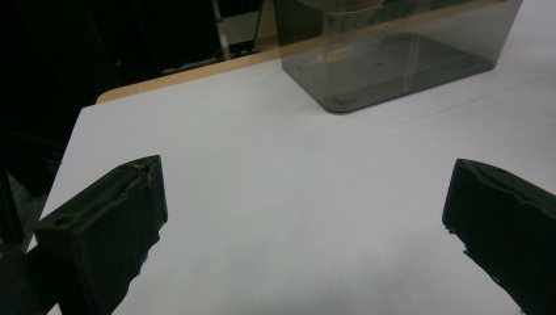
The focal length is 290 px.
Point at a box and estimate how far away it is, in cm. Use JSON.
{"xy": [369, 50], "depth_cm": 26.2}
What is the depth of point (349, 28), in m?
0.243
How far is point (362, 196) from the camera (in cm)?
21.2
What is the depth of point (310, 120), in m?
0.297
